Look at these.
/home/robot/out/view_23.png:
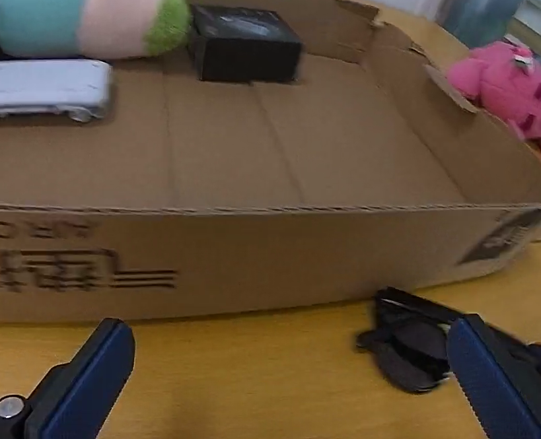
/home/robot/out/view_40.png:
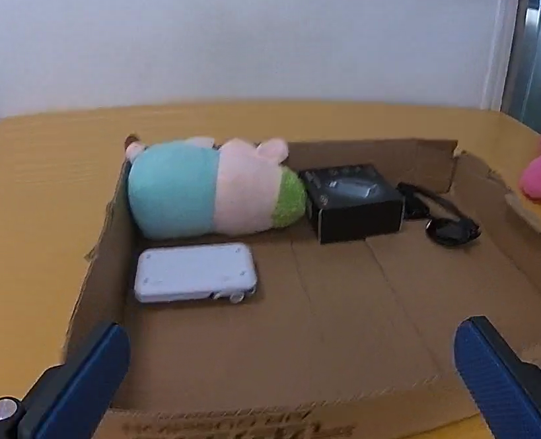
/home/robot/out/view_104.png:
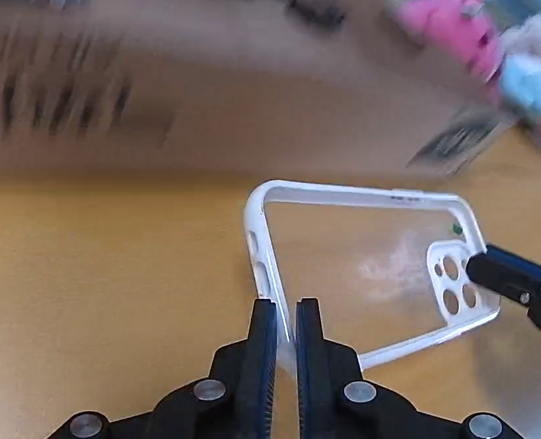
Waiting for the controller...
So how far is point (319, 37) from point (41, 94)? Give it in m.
0.330 metres
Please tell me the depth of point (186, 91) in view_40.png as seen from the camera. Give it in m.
0.901 metres
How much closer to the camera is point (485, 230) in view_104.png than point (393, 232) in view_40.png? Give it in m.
0.127 metres
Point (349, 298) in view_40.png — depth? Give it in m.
0.374 metres
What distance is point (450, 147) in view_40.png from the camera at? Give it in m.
0.531 metres
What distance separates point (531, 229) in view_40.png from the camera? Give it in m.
0.390 metres
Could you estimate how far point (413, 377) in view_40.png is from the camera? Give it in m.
0.294 metres
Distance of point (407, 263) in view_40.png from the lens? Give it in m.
0.418 metres
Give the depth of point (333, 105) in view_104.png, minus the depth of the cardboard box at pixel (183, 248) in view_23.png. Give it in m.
0.029 metres
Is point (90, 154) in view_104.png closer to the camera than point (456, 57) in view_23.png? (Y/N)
Y
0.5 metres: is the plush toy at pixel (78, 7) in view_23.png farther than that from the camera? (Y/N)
N
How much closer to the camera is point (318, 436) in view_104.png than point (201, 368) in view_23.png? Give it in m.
0.117 metres
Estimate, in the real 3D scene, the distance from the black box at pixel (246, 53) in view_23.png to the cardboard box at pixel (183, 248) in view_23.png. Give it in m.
0.261 metres
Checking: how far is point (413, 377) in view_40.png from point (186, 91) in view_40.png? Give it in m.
0.804 metres
